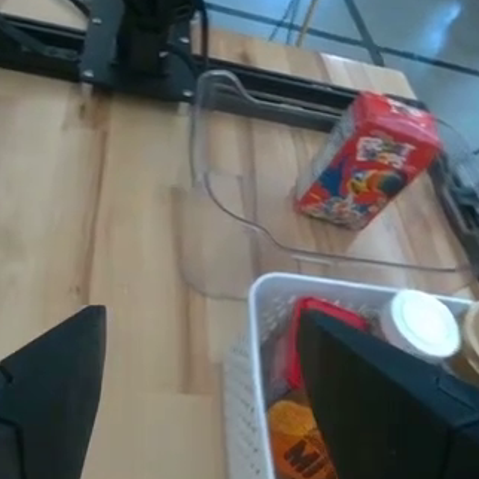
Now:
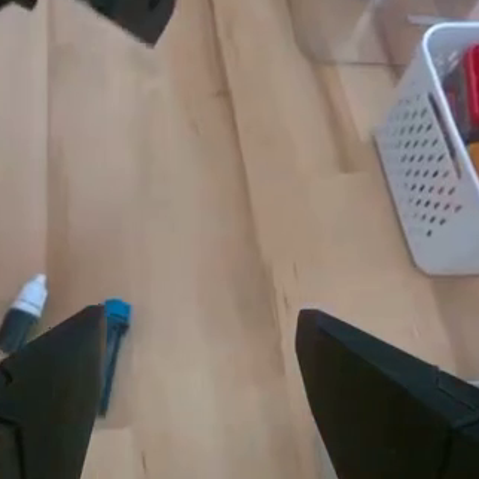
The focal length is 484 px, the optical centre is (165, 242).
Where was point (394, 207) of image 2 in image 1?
[227, 438]
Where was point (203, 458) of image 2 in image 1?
out of view
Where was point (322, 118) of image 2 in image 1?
[175, 329]
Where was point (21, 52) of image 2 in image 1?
out of view
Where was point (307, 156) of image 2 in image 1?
[149, 369]
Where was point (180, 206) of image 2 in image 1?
out of view
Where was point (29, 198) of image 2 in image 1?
out of view
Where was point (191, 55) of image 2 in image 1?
[62, 246]
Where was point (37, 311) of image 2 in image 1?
out of view
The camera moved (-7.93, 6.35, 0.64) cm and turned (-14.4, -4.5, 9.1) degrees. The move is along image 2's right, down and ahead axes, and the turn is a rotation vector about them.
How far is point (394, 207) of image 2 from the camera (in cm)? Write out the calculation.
Same point in image 1: (227, 438)
Lens distortion: small
With the camera's turn undone = (227, 438) rotated by (14.4, 4.5, -9.1) degrees = (281, 295)
Disparity in x = 281 - 394 = -113 px
Pixels from centre = 281 - 165 = 116 px
Depth = (focal length * move right - pixels from centre * move ahead) / disparity = (484 * (-7.93) - 116 * 0.64) / (-113) = (-3838.12 - 74.24) / (-113) = -3912.36 / (-113) = 34.6 cm
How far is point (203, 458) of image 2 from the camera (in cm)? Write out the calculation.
Same point in image 1: out of view, so can't triangulate
Depth by eye: about 26.5 cm
